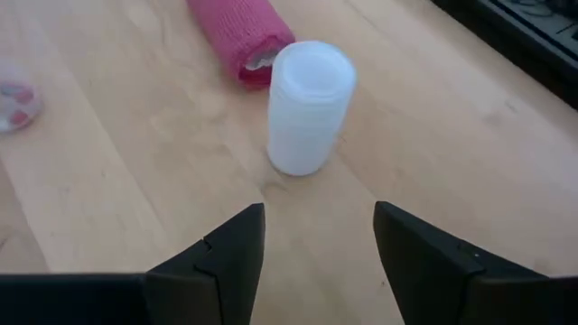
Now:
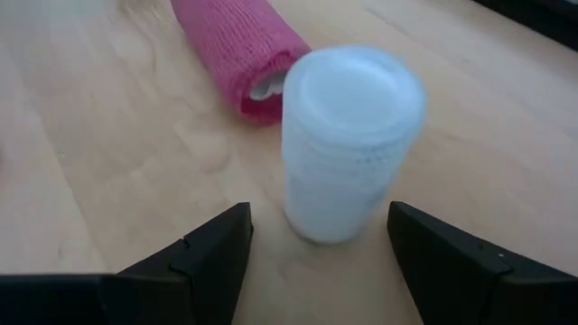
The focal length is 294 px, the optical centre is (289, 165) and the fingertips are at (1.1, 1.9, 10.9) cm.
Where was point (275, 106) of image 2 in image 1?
[264, 76]
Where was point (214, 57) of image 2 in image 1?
[218, 35]
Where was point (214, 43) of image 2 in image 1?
[219, 24]
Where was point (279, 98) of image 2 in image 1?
[268, 72]
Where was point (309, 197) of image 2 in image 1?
[286, 142]
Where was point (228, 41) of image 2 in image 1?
[231, 23]
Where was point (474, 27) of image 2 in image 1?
[426, 24]
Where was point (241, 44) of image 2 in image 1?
[241, 27]
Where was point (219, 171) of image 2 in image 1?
[220, 124]
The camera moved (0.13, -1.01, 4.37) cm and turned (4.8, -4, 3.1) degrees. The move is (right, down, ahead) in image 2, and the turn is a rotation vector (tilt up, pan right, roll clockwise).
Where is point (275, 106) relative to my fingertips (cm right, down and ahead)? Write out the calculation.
Match in image 1: (264, 76)
Lens distortion: small
Corrected for the turn = (264, 76) rotated by (-4.8, 4, -3.1) degrees = (281, 103)
Parallax in x = 281 - 275 = 6 px, too small to triangulate
Estimated depth ≈ 12.9 cm
Right of the camera = (x - centre x) · depth / focal length = (275 - 289) · 12.9 / 294 = -0.6 cm
Down from the camera = (y - centre y) · depth / focal length = (106 - 165) · 12.9 / 294 = -2.6 cm
Offset = (right, down, depth) - fingertips = (-0.6, -2.6, 12.9) - (1.1, 1.9, 10.9) = (-1.7, -4.5, 2.0) cm
Between the fingers? no
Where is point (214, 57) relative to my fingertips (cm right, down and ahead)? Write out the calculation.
Match in image 1: (218, 35)
Lens distortion: small
Corrected for the turn = (218, 35) rotated by (-4.8, 4, -3.1) degrees = (235, 68)
Parallax in x = 235 - 214 = 21 px
Pixels from centre = 235 - 289 = -54 px
Depth = (focal length · move right - pixels from centre · move ahead) / parallax = (294 · 0.13 - (-54) · 4.37) / 21 = (38.22 - (-235.98)) / 21 = 274.2 / 21 = 13.1 cm
Right of the camera = (x - centre x) · depth / focal length = (214 - 289) · 13.1 / 294 = -3.3 cm
Down from the camera = (y - centre y) · depth / focal length = (57 - 165) · 13.1 / 294 = -4.8 cm
Offset = (right, down, depth) - fingertips = (-3.3, -4.8, 13.1) - (1.1, 1.9, 10.9) = (-4.4, -6.7, 2.2) cm
Between the fingers? no
